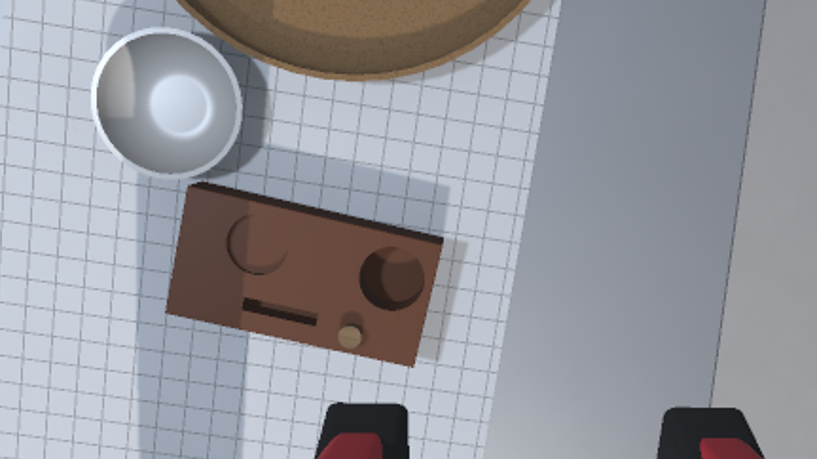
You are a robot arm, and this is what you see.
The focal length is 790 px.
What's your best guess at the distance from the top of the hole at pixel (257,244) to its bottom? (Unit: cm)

~0.4 centimeters

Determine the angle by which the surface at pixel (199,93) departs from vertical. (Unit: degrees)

~90°

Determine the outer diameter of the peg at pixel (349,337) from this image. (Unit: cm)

~1.3 centimeters

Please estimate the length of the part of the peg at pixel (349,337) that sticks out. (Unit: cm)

~0.6 centimeters

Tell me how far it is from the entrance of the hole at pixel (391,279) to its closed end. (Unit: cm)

~2.1 centimeters

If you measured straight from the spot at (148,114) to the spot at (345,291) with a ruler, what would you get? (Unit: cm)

~14.9 centimeters

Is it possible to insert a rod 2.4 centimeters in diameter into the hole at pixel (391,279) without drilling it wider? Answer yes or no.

Yes

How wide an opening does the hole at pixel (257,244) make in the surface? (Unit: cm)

~3.4 centimeters

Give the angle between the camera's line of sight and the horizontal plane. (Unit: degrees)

~81°

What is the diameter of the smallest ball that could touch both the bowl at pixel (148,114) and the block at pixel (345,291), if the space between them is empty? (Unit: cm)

~0.4 centimeters

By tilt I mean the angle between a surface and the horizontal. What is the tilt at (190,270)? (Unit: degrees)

~0°

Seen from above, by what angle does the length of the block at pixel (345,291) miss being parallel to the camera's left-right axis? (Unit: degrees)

~13°

